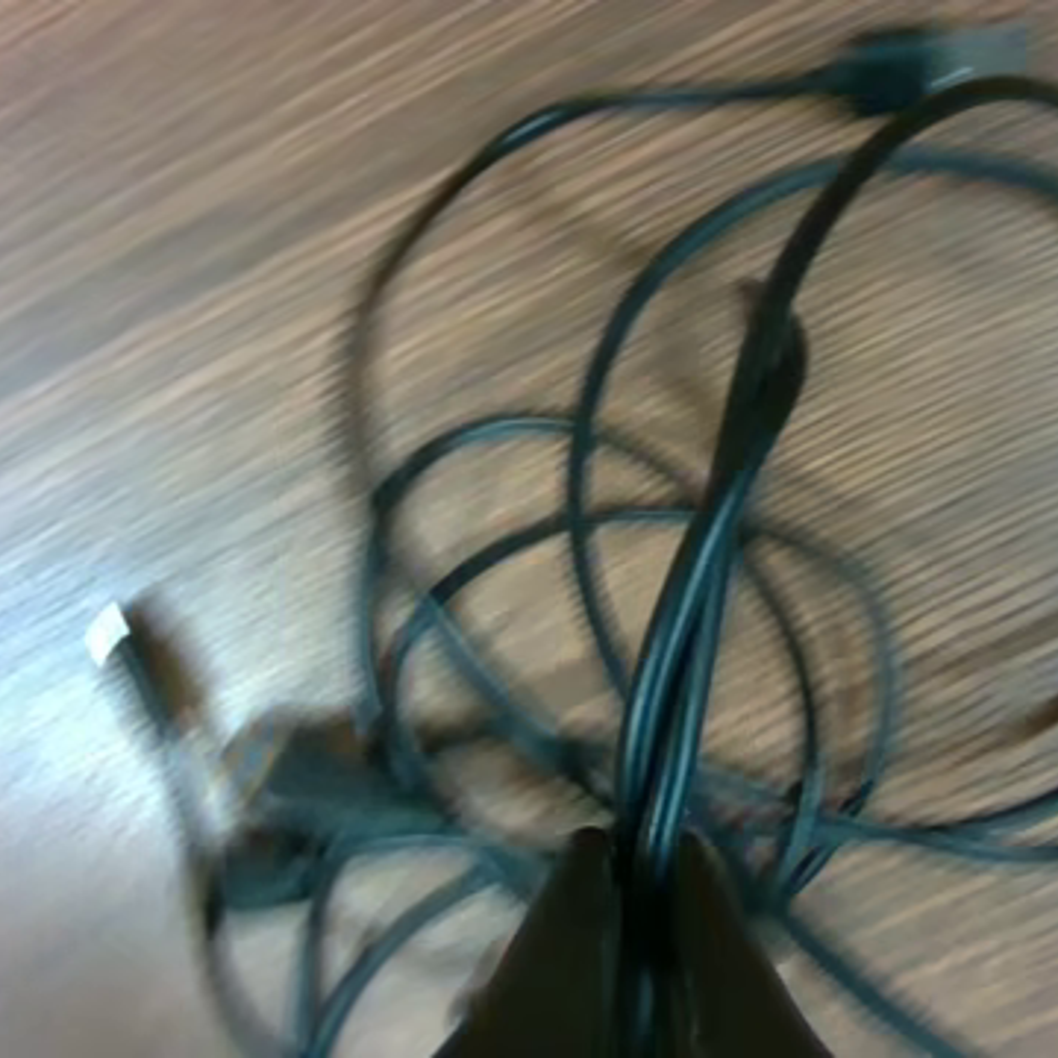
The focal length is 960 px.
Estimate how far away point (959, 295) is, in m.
0.17
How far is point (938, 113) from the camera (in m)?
0.17
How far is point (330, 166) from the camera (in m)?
0.18
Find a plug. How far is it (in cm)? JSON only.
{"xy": [900, 63], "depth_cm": 17.1}
